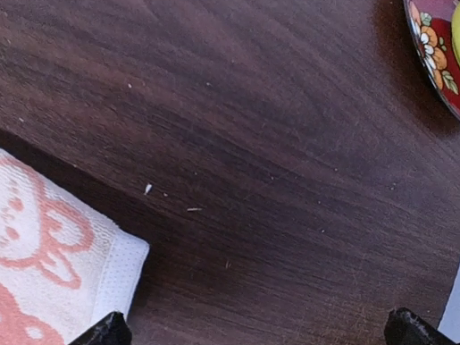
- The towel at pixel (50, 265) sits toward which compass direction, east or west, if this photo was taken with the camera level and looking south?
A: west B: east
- B
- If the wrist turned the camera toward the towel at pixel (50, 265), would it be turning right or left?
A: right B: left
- B
